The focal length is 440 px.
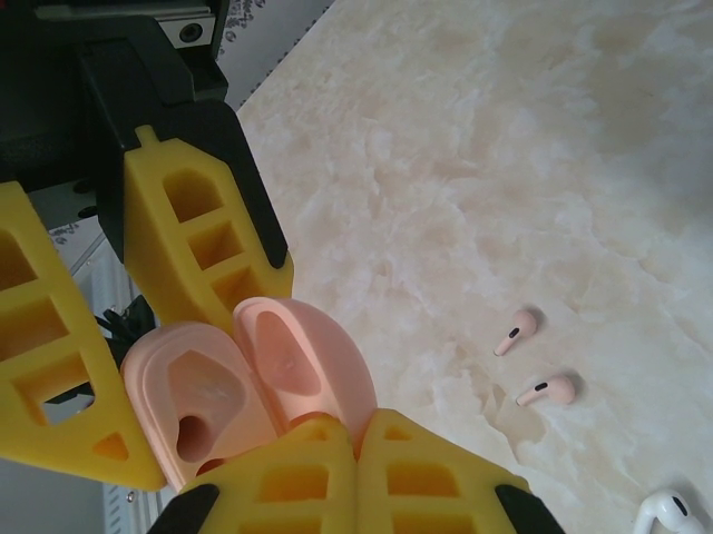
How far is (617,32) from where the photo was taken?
0.309 meters

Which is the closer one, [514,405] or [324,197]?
[514,405]

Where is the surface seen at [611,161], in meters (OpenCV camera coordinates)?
(0.164, -0.071, 0.280)

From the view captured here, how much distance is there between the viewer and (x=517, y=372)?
269 millimetres

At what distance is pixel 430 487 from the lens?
72 millimetres

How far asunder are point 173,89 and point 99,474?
0.075 meters

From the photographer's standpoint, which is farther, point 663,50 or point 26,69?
point 663,50

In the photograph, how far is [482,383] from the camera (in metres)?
0.278

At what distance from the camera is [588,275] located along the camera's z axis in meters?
0.264

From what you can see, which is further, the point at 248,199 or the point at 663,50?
the point at 663,50

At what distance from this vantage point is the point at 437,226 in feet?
1.116

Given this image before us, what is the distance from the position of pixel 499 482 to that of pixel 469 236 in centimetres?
27.0

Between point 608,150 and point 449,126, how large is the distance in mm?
128

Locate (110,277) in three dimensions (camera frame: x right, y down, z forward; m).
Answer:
(-0.358, 0.009, 0.634)

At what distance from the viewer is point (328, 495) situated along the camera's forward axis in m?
0.061

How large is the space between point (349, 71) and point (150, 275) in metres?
0.437

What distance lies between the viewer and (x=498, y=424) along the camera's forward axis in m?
0.264

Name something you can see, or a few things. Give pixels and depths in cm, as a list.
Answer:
- pink earbuds (547, 391): 24.7 cm
